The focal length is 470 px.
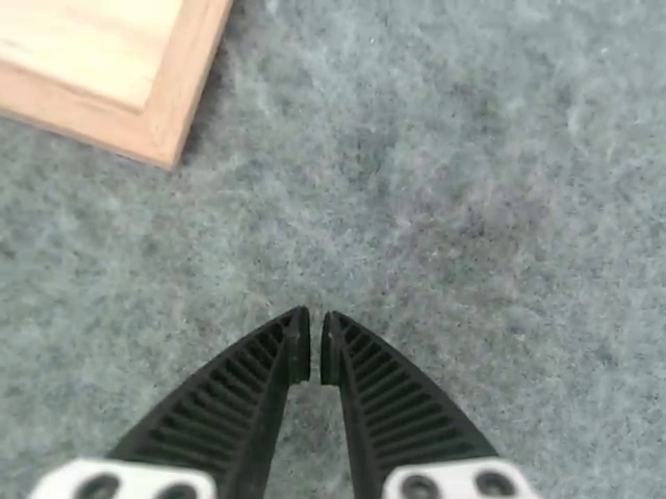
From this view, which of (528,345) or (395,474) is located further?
(528,345)

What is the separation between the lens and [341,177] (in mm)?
140

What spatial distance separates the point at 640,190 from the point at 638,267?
0.088ft

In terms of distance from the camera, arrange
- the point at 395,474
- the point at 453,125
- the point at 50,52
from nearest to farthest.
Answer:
the point at 395,474
the point at 50,52
the point at 453,125

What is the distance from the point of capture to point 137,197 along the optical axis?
127 millimetres

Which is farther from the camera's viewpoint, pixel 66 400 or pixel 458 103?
pixel 458 103

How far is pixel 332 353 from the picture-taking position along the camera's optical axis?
0.377 feet

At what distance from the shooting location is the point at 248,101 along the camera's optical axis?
134mm

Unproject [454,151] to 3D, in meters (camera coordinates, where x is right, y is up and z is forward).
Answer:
(0.040, 0.029, 0.149)

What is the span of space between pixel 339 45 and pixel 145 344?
10.2 centimetres

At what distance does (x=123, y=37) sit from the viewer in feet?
0.40

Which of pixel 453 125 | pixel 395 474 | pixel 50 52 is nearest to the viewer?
pixel 395 474

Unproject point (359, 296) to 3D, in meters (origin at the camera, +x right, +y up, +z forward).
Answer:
(0.010, -0.016, 0.141)

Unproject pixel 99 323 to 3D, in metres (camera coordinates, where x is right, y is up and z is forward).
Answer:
(-0.060, -0.021, 0.124)

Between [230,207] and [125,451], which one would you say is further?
[230,207]

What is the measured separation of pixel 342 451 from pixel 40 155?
115mm

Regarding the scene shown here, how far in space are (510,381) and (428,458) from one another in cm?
8.3

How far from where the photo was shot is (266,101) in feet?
0.45

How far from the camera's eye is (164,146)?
0.404 feet

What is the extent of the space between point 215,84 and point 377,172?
0.05m

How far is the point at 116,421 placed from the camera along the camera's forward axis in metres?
0.12

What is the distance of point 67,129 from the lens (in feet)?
0.39

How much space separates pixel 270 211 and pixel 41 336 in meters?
0.07
